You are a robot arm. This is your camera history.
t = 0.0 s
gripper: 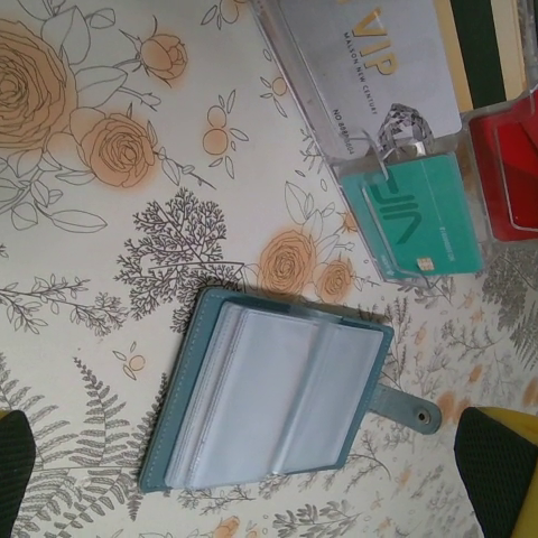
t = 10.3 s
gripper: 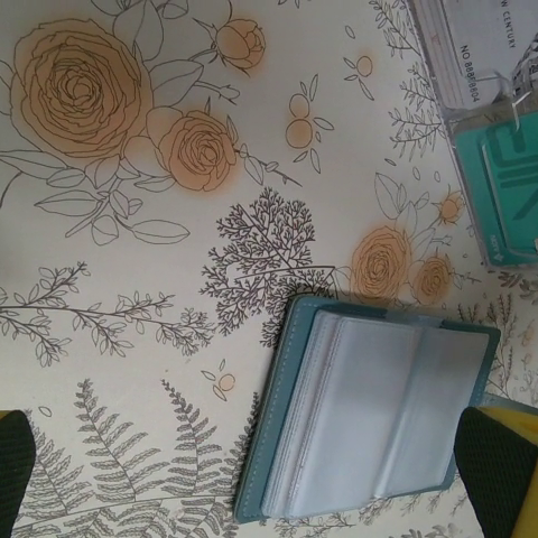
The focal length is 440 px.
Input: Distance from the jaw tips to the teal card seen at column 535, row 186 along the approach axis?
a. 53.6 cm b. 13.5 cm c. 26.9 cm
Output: b
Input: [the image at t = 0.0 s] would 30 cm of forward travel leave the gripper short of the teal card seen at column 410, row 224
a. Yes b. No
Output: b
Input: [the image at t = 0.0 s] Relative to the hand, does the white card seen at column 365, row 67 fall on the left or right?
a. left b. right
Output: b
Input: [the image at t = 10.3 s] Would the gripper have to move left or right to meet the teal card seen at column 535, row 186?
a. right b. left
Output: a
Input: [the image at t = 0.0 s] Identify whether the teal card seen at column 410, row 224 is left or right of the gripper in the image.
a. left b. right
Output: b
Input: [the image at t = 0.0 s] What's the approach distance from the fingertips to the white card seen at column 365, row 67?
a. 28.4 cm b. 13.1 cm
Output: b
